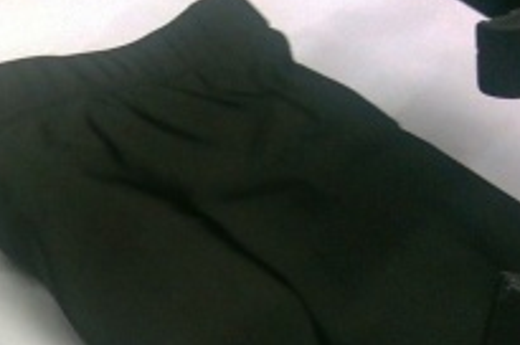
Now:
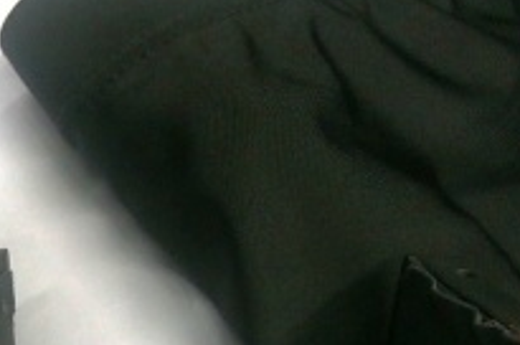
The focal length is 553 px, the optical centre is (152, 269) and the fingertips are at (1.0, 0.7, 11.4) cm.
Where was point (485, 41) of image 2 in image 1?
[229, 110]
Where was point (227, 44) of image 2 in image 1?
[30, 130]
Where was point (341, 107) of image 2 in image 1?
[112, 161]
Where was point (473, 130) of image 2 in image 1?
[225, 165]
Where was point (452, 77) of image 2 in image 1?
[201, 135]
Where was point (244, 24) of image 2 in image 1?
[42, 117]
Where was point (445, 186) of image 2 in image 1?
[195, 203]
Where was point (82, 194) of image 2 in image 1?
out of view
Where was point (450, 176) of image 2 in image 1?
[199, 196]
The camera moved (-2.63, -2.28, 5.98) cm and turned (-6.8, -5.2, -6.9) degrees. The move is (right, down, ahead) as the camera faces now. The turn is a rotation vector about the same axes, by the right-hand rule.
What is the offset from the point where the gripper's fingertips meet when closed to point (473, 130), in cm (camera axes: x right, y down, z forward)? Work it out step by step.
Same point in image 1: (225, 165)
Lens distortion: small
Without the rotation = (225, 165) rotated by (6.8, 5.2, 6.9) degrees = (296, 106)
Parallax in x = 296 − 473 = -177 px
Pixels from centre = 296 − 152 = 144 px
Depth = (focal length × move right − pixels from centre × move ahead) ÷ parallax = (553 × (-2.63) − 144 × 5.98) ÷ (-177) = (-1454.39 − 861.12) ÷ (-177) = -2315.51 ÷ (-177) = 13.1 cm
Right of the camera = (x − centre x) × depth ÷ focal length = (473 − 152) × 13.1 ÷ 553 = 7.6 cm
Down from the camera = (y − centre y) × depth ÷ focal length = (130 − 269) × 13.1 ÷ 553 = -3.3 cm
From the fingertips = (right, down, depth) − fingertips = (7.6, -3.3, 13.1) − (1.0, 0.7, 11.4) = (6.6, -4.0, 1.7) cm
Between the fingers? no
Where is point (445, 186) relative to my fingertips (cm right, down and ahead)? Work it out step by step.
Same point in image 1: (195, 203)
Lens distortion: small
Without the rotation = (195, 203) rotated by (6.8, 5.2, 6.9) degrees = (259, 143)
Parallax in x = 259 − 445 = -186 px
Pixels from centre = 259 − 152 = 107 px
Depth = (focal length × move right − pixels from centre × move ahead) ÷ parallax = (553 × (-2.63) − 107 × 5.98) ÷ (-186) = (-1454.39 − 639.86) ÷ (-186) = -2094.25 ÷ (-186) = 11.3 cm
Right of the camera = (x − centre x) × depth ÷ focal length = (445 − 152) × 11.3 ÷ 553 = 6.0 cm
Down from the camera = (y − centre y) × depth ÷ focal length = (186 − 269) × 11.3 ÷ 553 = -1.7 cm
From the fingertips = (right, down, depth) − fingertips = (6.0, -1.7, 11.3) − (1.0, 0.7, 11.4) = (5.0, -2.4, -0.1) cm
Between the fingers? no
